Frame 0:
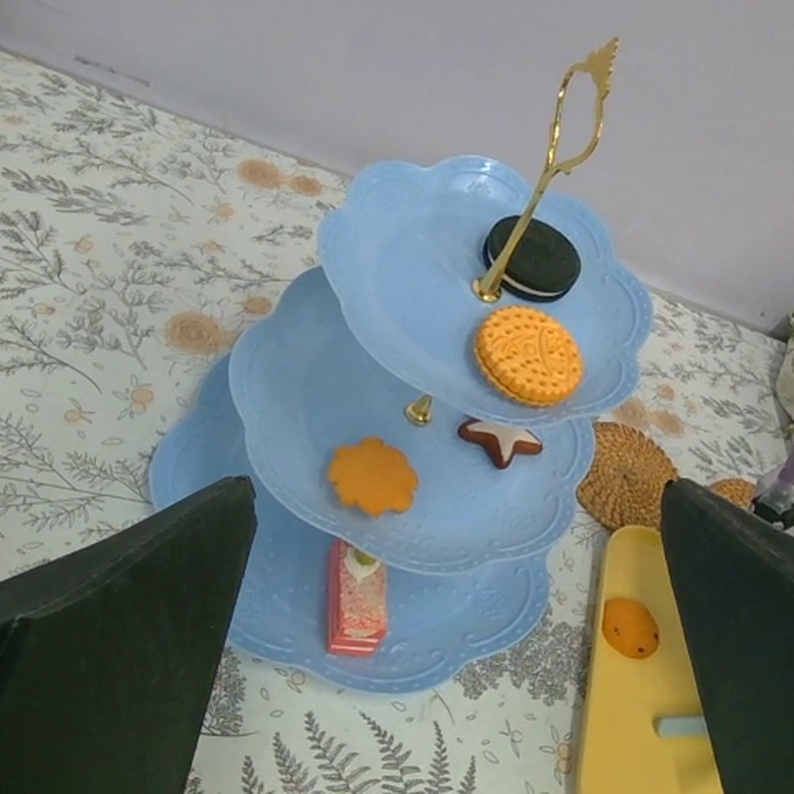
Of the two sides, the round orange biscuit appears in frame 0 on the right.
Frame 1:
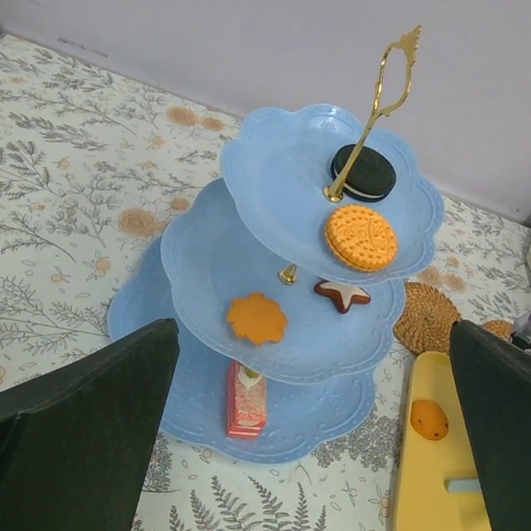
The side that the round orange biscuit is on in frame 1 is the right.
